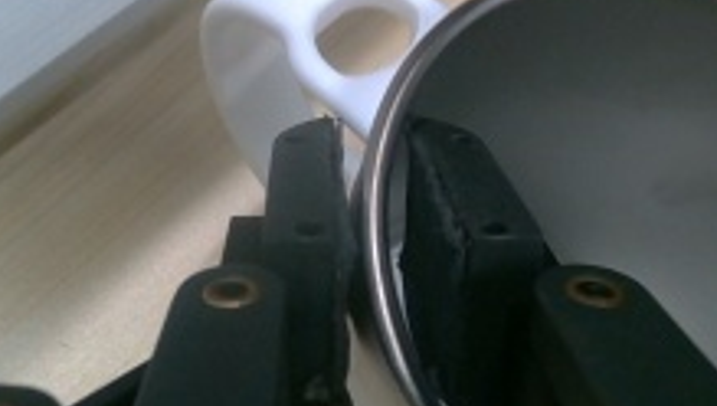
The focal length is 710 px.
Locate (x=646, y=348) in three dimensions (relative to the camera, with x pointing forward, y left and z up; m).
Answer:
(0.066, -0.025, -0.013)

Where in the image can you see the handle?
(299,37)

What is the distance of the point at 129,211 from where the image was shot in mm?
180

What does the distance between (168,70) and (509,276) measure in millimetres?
144

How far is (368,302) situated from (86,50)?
13.5 centimetres

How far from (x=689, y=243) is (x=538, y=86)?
4.9 cm

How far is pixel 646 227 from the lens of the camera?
0.541 ft

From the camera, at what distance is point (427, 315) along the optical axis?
9.0cm

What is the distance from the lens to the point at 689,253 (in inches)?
6.30

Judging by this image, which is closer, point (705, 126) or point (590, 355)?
point (590, 355)

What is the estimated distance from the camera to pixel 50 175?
0.18 m

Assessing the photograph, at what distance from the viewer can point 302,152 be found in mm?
100

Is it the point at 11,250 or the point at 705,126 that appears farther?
the point at 11,250

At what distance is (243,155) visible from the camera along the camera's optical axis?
185 mm

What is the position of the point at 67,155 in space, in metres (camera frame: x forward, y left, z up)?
(0.182, 0.077, 0.012)

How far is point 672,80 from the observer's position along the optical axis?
0.14 m

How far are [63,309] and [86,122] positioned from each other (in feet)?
0.17

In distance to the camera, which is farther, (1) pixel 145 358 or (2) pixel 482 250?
(1) pixel 145 358
